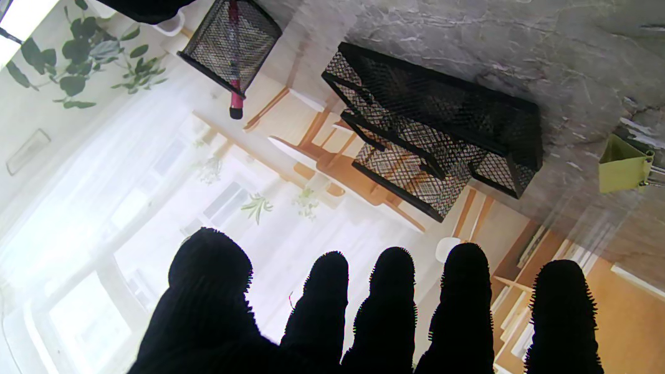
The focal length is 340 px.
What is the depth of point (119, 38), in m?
0.906
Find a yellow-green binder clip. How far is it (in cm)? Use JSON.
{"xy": [626, 172], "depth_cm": 22.0}
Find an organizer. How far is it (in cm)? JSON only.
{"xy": [437, 142], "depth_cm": 28.8}
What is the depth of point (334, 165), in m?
0.667
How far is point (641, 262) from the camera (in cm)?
41.3
